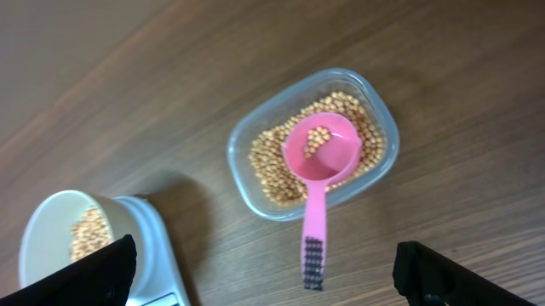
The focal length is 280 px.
From the camera's point of view, which is nearer: the spot at [298, 19] or the spot at [310, 88]? The spot at [310, 88].
How far away does the spot at [358, 263] sit from the point where this was shot? (in centimeters) 30.3 cm.
closer to camera: the spot at [316, 132] or the spot at [228, 53]? The spot at [316, 132].
Work out how far the spot at [316, 132] is from the spot at [310, 88]. (in centimeters) 4.8 cm.
Can you tell how far the spot at [367, 35] is from the camera? (in centimeters) 33.0 cm.
